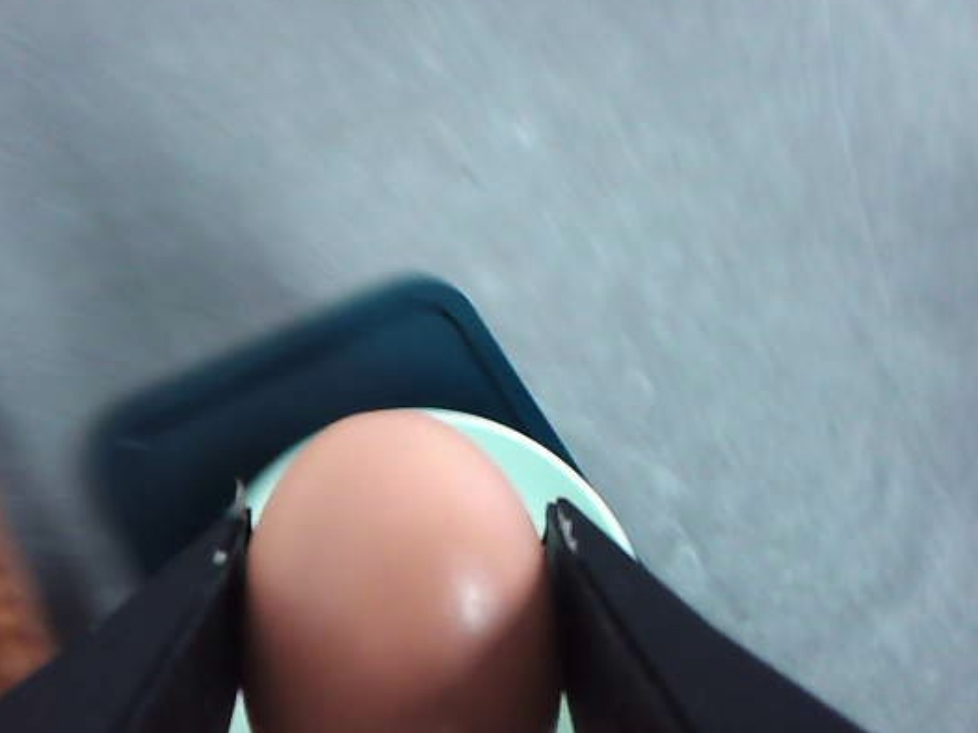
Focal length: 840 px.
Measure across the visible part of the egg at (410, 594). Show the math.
True size ≈ 3.9 cm
Opposite edges: (246, 594), (549, 594)
Apparent size = 549 − 246 = 303 px
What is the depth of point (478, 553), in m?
0.102
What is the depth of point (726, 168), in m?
0.426
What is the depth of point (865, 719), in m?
0.321
